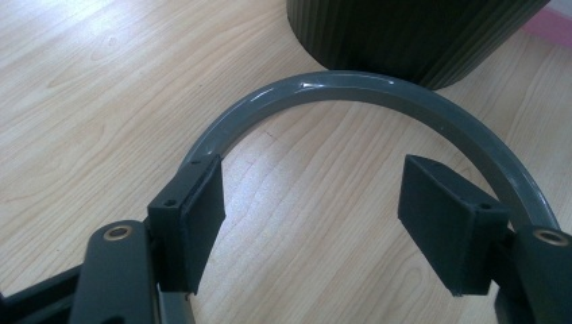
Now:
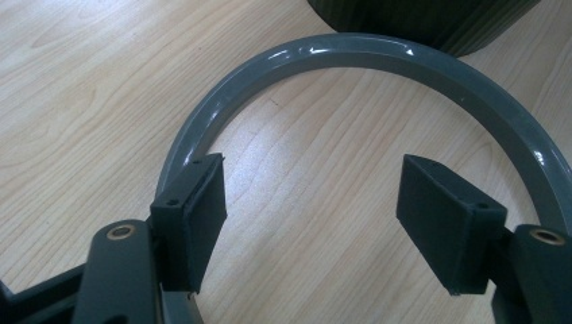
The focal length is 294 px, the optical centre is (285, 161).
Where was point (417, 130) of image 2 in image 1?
[401, 157]
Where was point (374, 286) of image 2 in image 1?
[364, 306]
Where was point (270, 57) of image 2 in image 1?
[266, 92]
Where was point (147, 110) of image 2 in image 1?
[152, 142]
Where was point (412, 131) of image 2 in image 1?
[396, 158]
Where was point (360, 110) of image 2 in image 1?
[348, 139]
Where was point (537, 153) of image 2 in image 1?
[511, 178]
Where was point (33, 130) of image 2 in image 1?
[46, 163]
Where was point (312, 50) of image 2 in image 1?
[304, 86]
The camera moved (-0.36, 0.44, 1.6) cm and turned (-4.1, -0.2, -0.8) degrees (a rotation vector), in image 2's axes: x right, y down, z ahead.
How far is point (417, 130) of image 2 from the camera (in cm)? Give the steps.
Match in image 1: (401, 157)
Lens distortion: small
With the camera's turn undone = (401, 157) rotated by (4.1, 0.2, 0.8) degrees = (403, 138)
Parallax in x = 403 - 417 = -14 px
Pixels from centre = 403 - 285 = 118 px
Depth = (focal length * move right - pixels from centre * move ahead) / parallax = (294 * (-0.36) - 118 * 1.6) / (-14) = (-105.84 - 188.8) / (-14) = -294.64 / (-14) = 21.0 cm
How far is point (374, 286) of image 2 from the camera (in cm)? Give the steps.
Match in image 1: (364, 306)
Lens distortion: small
With the camera's turn undone = (364, 306) rotated by (4.1, 0.2, 0.8) degrees = (361, 282)
Parallax in x = 361 - 374 = -13 px
Pixels from centre = 361 - 285 = 76 px
Depth = (focal length * move right - pixels from centre * move ahead) / parallax = (294 * (-0.36) - 76 * 1.6) / (-13) = (-105.84 - 121.6) / (-13) = -227.44 / (-13) = 17.5 cm
